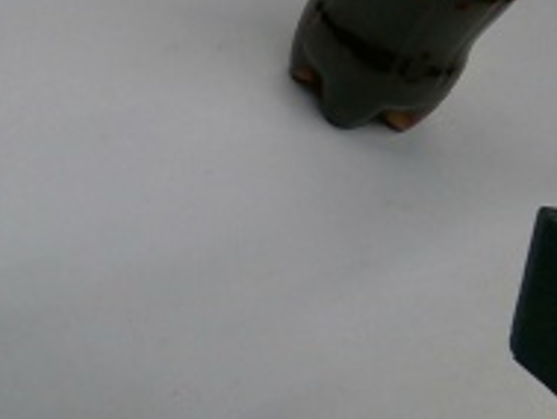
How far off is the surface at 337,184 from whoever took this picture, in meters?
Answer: approximately 0.234 m
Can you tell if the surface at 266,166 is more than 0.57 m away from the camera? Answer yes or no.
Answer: no
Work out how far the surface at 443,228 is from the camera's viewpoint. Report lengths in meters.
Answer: approximately 0.239 m
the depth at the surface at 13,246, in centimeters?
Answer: approximately 17.1 cm
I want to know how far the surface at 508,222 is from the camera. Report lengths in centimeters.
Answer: approximately 25.3 cm
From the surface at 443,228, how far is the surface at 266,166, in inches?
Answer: approximately 2.6 in
